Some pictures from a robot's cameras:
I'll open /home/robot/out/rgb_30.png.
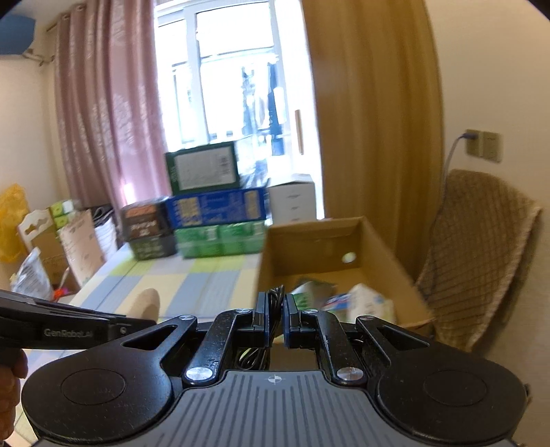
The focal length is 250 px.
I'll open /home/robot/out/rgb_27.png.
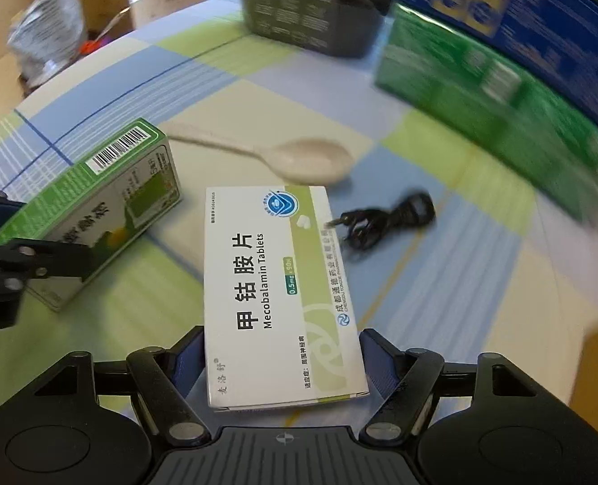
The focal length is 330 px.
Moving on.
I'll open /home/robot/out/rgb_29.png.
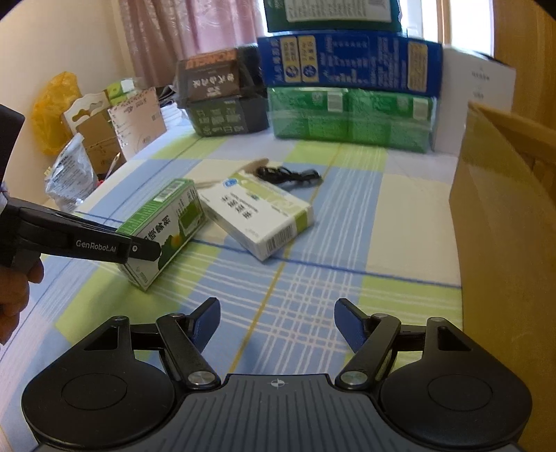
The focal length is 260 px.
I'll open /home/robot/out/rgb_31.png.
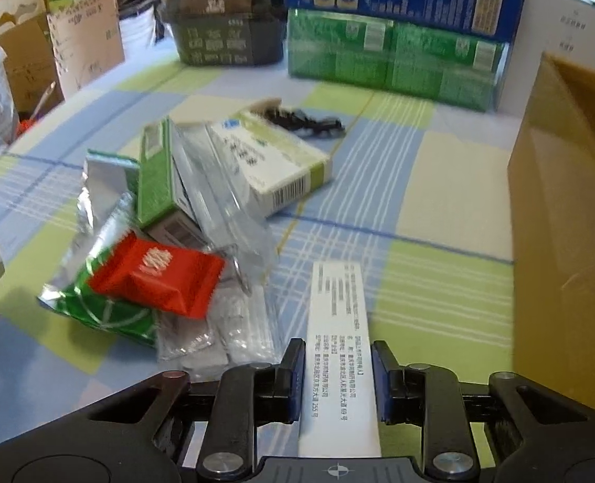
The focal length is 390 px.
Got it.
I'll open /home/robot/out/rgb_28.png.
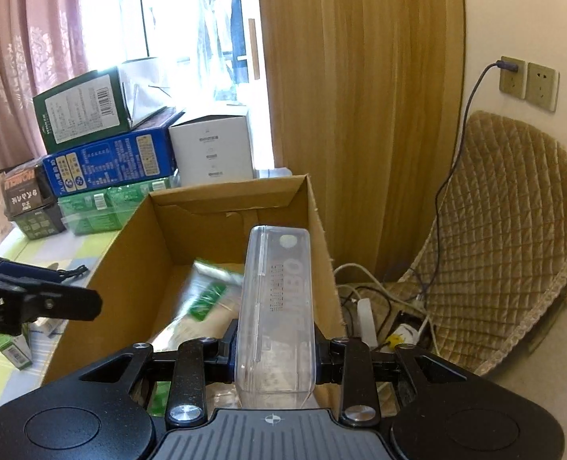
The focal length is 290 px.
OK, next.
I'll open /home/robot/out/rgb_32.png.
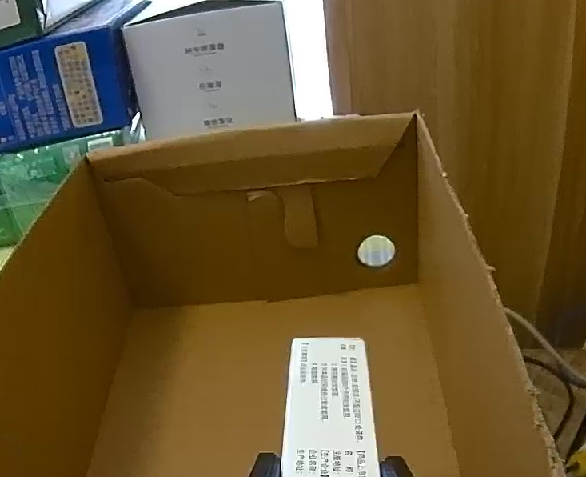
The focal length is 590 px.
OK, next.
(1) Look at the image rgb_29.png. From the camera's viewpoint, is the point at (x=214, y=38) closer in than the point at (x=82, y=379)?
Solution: No
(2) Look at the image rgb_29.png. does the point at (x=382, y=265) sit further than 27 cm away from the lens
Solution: No
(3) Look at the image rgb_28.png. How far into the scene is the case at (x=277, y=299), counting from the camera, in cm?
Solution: 11.0 cm
